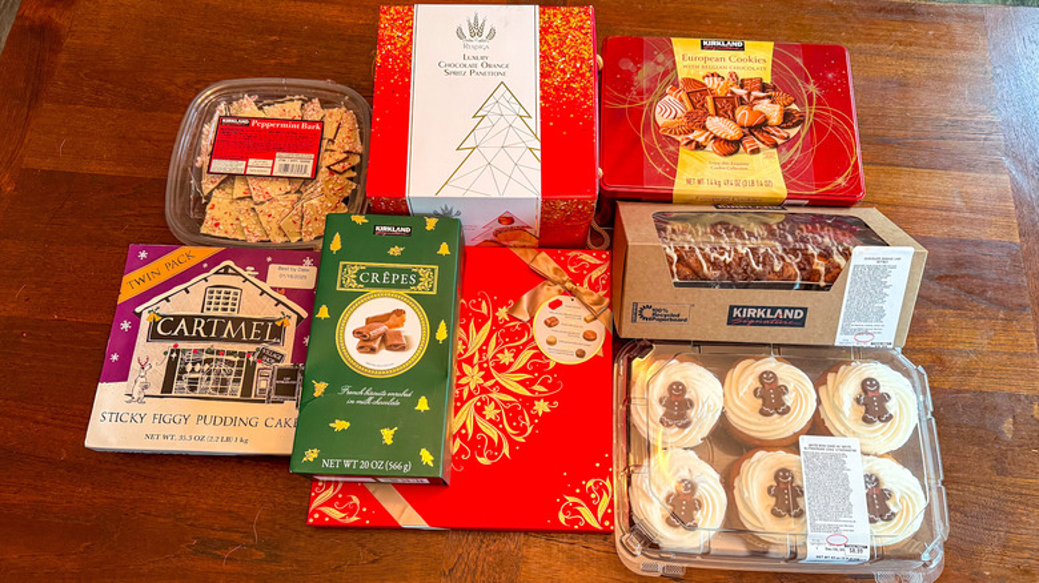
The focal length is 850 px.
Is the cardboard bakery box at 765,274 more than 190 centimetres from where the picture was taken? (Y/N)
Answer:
N
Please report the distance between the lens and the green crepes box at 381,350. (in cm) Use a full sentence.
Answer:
Relative to the camera, the green crepes box at 381,350 sits at a depth of 76.8 centimetres.
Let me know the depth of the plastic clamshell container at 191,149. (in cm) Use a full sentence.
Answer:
The plastic clamshell container at 191,149 sits 92.2 centimetres from the camera.
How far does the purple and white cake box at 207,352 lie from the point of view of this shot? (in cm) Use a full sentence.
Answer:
The distance between the lens and the purple and white cake box at 207,352 is 82.4 centimetres.
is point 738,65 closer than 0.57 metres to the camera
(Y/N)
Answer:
N
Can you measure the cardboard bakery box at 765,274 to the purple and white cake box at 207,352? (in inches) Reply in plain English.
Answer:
Straight-line distance, the cardboard bakery box at 765,274 to the purple and white cake box at 207,352: 21.1 inches.
